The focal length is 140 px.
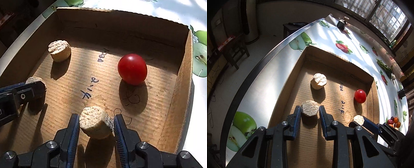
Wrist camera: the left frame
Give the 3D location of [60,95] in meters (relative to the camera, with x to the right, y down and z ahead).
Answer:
(-0.051, 0.013, 0.163)

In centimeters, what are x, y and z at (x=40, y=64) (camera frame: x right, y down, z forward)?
(-9.4, -2.9, 19.7)

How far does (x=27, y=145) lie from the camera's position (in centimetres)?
13.9

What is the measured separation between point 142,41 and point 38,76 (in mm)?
152

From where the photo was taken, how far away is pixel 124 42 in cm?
18.1

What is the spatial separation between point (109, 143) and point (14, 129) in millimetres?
126

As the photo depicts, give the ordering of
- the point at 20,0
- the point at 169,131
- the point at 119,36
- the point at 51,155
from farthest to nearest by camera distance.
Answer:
the point at 20,0 > the point at 119,36 > the point at 169,131 > the point at 51,155

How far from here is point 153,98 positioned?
14.1 centimetres

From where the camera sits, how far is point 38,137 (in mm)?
142

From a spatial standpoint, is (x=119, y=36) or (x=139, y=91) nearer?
(x=139, y=91)

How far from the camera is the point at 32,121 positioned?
6.04 inches

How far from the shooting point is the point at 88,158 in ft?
0.41

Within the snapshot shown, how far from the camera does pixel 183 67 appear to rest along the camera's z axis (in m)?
0.13

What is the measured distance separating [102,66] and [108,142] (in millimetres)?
88

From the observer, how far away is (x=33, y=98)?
0.451 feet

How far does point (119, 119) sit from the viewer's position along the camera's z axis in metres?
0.11

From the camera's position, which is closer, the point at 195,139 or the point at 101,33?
the point at 195,139

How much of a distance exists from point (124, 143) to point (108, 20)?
0.513 ft

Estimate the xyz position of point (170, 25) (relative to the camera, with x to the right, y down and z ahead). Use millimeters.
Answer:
(80, -68, 143)

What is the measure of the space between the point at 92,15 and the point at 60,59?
7.7 centimetres

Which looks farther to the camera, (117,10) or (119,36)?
(119,36)

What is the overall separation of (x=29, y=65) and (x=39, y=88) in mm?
68

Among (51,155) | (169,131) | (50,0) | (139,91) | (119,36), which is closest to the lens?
(51,155)
